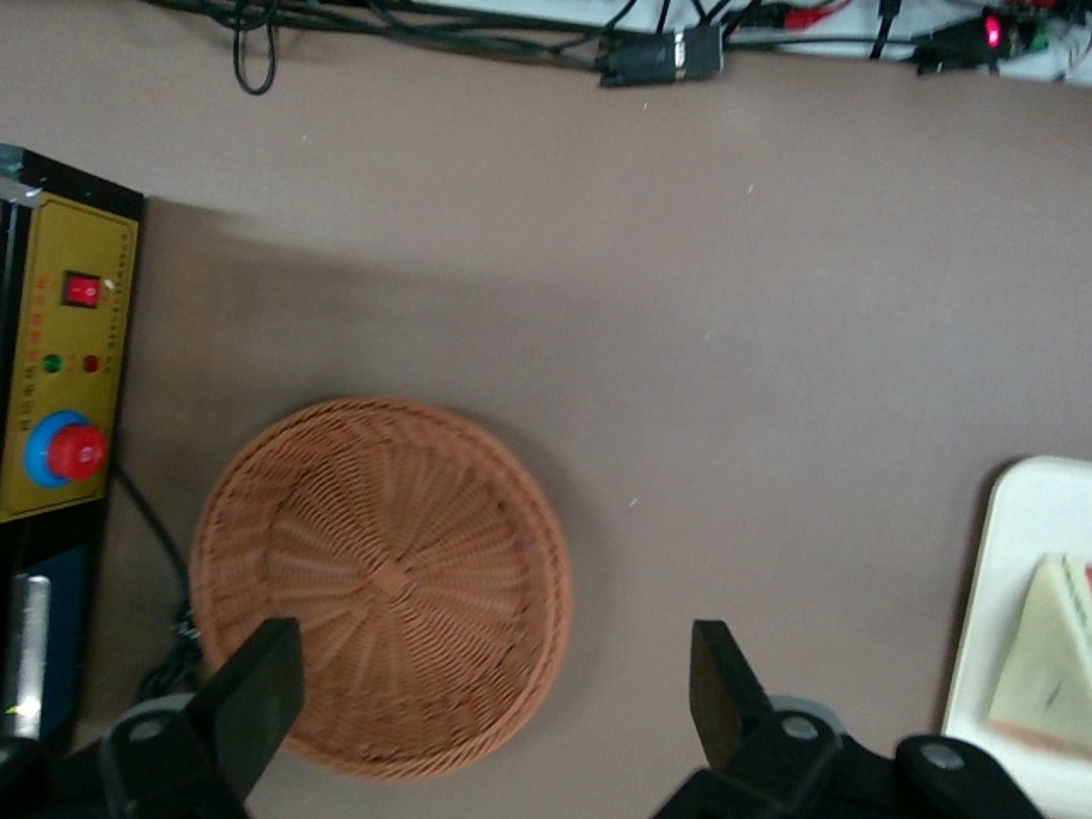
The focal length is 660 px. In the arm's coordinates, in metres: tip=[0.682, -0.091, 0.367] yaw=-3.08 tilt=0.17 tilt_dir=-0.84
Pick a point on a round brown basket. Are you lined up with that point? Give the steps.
Round brown basket: pixel (377, 521)
Where the gripper would land: (580, 467)
Gap right in the picture ~ -0.161 m
Gap up in the picture ~ -0.042 m
Picture right, in the arm's axes = (cos(yaw), sin(yaw)) = (cos(-3.08), sin(-3.08)) = (-0.998, -0.062)
Picture up, in the arm's axes = (-sin(yaw), cos(yaw)) = (0.062, -0.998)
Move = gap right * picture right + gap up * picture up = -0.161 * (-0.998, -0.062) + (-0.042) * (0.062, -0.998) = (0.158, 0.052) m
New position = tip + move = (0.682, -0.091) + (0.158, 0.052) = (0.840, -0.039) m
Distance to move = sqrt(0.158**2 + 0.052**2) = 0.166 m
Lined up (within 0.02 m)? 0.166 >= 0.02, so no
